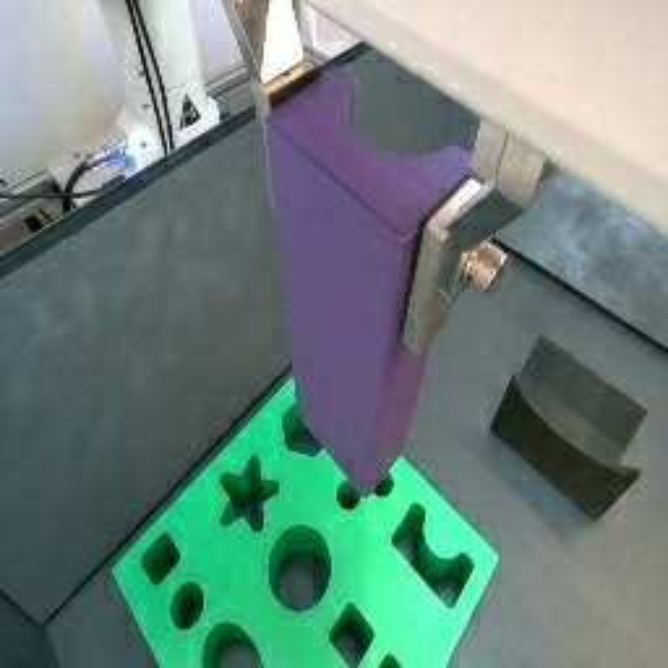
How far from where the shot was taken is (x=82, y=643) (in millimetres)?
351

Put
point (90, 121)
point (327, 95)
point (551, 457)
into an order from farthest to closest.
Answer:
point (90, 121), point (551, 457), point (327, 95)

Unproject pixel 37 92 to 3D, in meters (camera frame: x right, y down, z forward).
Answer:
(-0.547, -0.348, 0.768)

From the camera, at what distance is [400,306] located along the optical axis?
0.409ft

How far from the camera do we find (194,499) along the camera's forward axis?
1.199 ft

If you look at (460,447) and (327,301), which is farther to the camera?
(460,447)

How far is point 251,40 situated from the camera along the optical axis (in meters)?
0.121

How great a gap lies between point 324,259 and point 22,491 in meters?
0.356

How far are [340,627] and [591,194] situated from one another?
20.60 inches

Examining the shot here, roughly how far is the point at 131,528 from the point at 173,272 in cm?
19.5

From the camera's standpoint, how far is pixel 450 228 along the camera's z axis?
102mm

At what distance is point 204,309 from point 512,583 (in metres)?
0.366

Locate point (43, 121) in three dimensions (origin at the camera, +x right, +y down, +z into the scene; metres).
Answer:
(-0.554, -0.317, 0.791)

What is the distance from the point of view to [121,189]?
39.6 cm

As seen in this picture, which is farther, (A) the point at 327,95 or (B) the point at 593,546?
(B) the point at 593,546

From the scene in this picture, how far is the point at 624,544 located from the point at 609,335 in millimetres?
216

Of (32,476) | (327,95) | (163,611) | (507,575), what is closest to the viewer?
(327,95)

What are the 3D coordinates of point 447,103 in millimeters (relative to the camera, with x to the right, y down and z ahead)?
(195, -282, 652)

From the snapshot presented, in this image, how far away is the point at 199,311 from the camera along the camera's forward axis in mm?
435

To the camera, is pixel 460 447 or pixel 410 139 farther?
pixel 410 139

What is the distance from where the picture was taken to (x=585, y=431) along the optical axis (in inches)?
17.67

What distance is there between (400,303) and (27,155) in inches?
37.11

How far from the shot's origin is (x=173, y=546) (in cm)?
36.1
